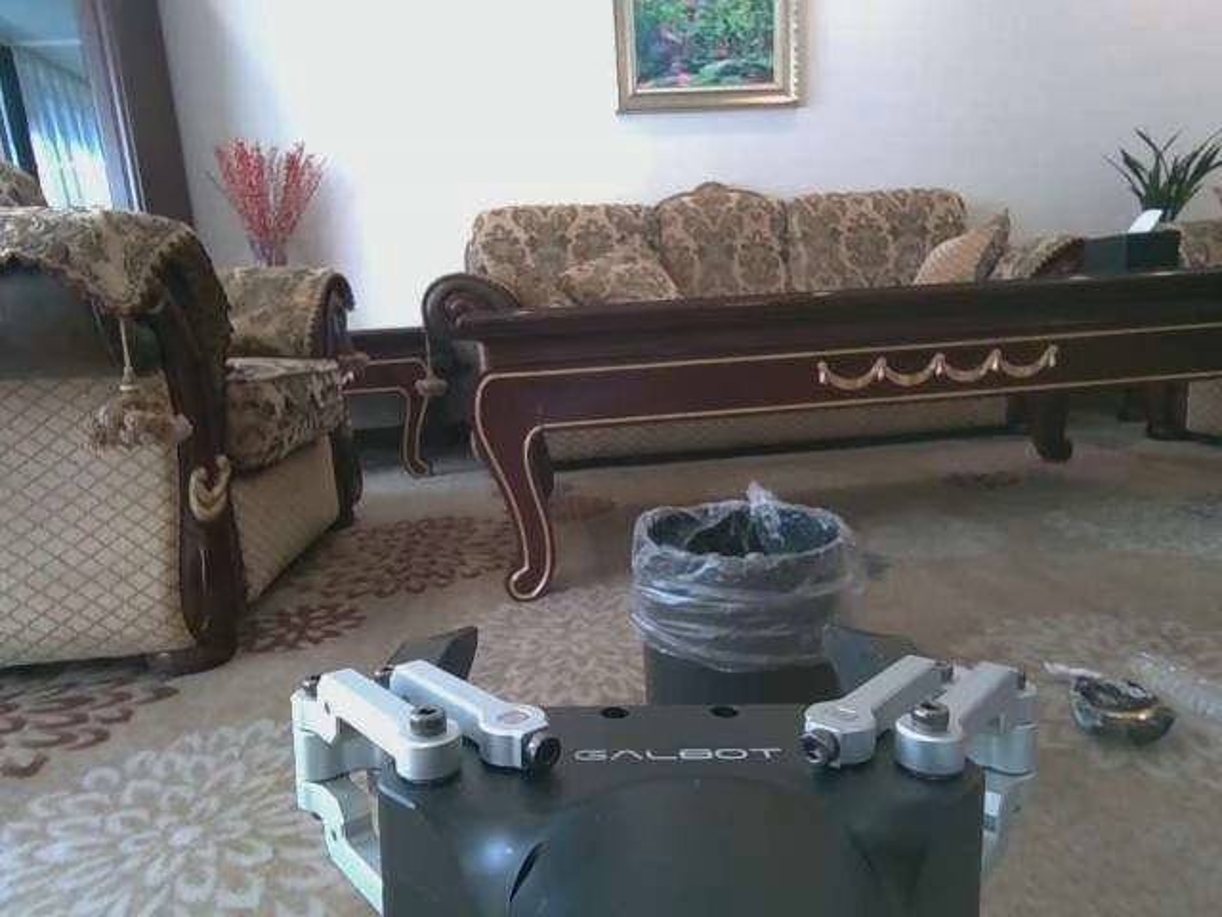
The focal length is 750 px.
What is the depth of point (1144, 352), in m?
1.387
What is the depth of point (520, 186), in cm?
319.5
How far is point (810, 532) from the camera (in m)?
0.831
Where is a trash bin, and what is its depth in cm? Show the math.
Pixel: (743, 598)
Opposite edges: (632, 593), (848, 593)
Span in pixels = 848 - 632 = 216 px
Real span ≈ 20.6 cm
Distance = focal length · real span / span in pixels = 750 · 20.6 / 216 = 71.5 cm
